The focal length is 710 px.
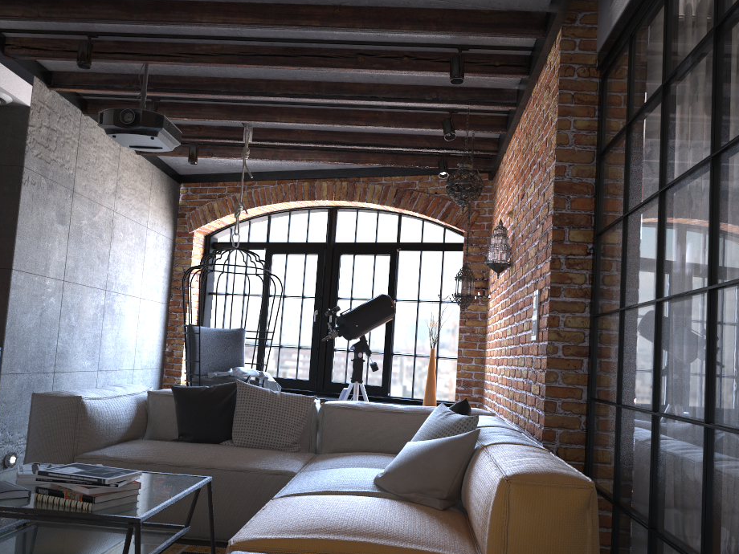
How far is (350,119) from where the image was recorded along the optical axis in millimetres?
5228

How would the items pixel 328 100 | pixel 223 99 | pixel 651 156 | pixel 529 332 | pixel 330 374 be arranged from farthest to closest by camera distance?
pixel 330 374 → pixel 223 99 → pixel 328 100 → pixel 529 332 → pixel 651 156

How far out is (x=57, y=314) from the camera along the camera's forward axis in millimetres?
5140

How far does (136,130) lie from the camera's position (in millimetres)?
4280

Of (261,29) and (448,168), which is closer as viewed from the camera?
(261,29)

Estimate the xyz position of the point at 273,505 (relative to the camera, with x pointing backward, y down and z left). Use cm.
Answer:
(-261, 84, 35)

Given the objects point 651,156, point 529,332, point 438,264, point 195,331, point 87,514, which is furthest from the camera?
point 438,264

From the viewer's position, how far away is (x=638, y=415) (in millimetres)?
2537

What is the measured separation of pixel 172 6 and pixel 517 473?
299 cm

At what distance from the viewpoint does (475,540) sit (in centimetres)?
234

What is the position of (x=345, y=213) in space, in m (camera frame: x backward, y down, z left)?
(-45.98, -4.11, 1.58)

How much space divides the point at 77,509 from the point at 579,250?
2.36 meters

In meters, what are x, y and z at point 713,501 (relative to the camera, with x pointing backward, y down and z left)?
(-1.88, 0.59, -0.91)

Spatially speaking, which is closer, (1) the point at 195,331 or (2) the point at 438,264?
(1) the point at 195,331

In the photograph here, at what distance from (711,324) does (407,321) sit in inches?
1694

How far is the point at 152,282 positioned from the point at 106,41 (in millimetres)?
3065

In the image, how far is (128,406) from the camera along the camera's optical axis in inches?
157

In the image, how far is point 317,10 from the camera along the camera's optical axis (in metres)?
3.70

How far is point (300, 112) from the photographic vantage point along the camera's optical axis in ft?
17.3

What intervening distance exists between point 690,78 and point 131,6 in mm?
2833

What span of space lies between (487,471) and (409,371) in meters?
42.6

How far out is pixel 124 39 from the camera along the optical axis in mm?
4292
